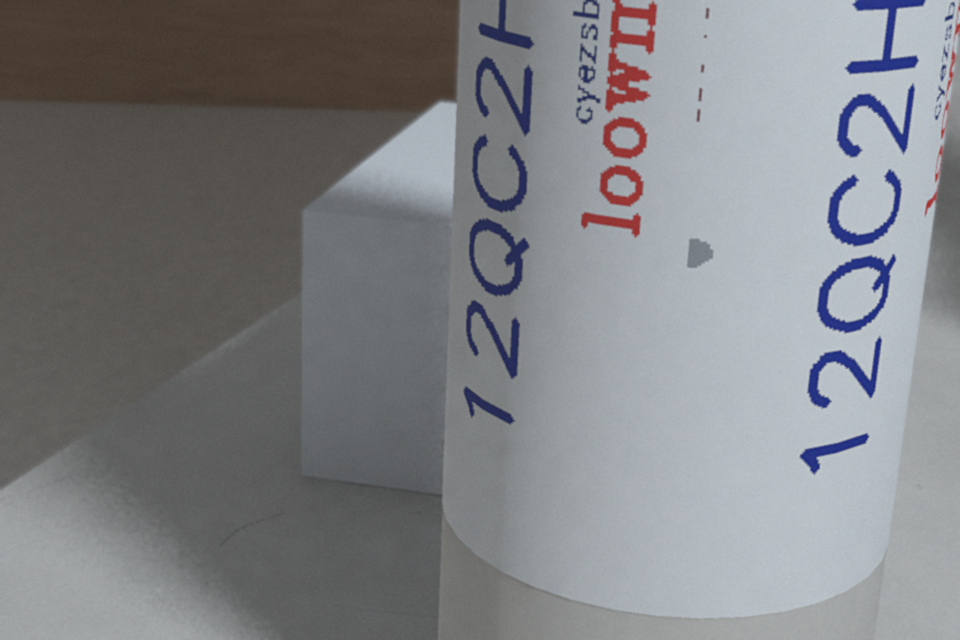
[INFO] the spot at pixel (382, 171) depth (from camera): 13 inches
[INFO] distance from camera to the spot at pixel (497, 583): 8 inches
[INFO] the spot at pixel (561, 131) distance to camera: 7 inches
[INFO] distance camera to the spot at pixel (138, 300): 93 inches
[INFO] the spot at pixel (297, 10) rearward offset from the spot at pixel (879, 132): 132 inches
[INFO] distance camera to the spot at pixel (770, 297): 7 inches
